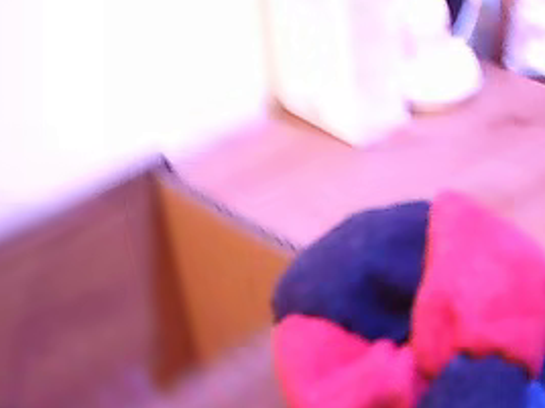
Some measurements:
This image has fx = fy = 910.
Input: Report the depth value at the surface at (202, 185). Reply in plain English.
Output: It's about 65 cm away.
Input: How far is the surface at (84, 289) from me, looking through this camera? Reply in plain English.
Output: It's 35 cm away.
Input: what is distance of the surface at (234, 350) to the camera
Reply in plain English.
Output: About 36 cm from the camera.
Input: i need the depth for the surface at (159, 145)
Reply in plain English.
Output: Somewhere near 67 cm.
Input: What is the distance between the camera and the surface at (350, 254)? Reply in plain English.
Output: Looks like 10 cm.
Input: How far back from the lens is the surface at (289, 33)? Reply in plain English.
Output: 67 cm or so.
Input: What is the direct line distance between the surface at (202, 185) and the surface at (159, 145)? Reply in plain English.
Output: Somewhere around 5 cm.
